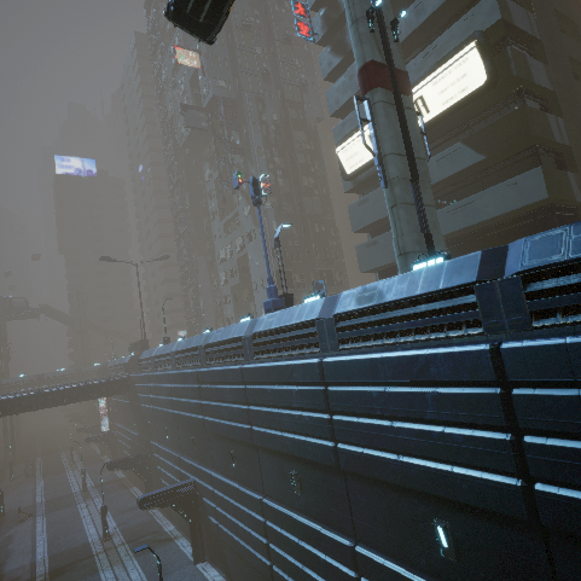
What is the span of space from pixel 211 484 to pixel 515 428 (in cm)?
1869

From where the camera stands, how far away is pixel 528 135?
1859 centimetres

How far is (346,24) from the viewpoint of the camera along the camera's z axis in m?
27.4

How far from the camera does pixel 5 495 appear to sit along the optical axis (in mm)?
43719

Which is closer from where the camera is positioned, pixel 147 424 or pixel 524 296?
pixel 524 296

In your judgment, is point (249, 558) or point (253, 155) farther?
point (253, 155)

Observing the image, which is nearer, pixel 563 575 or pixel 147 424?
pixel 563 575

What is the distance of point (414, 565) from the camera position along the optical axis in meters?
10.8

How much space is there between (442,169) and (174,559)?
29050mm

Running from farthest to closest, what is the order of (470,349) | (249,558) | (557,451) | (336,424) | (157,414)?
1. (157,414)
2. (249,558)
3. (336,424)
4. (470,349)
5. (557,451)

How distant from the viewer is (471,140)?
20.7 meters

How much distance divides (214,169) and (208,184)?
2.60 meters

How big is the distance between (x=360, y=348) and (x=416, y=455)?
3.49m

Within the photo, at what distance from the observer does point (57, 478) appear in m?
48.0

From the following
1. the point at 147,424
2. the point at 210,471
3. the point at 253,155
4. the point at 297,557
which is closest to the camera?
the point at 297,557

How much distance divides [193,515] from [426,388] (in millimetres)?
20509

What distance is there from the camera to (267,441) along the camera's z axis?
1654 cm

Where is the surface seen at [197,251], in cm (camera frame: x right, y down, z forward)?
(-1459, -592, 5906)

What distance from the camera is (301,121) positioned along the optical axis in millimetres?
49286

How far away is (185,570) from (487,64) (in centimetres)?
3232

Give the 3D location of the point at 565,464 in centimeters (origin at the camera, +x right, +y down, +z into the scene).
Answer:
(510, 326, 755)

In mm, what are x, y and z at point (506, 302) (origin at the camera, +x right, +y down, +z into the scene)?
(4616, 273, 8673)

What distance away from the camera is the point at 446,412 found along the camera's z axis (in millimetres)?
9499
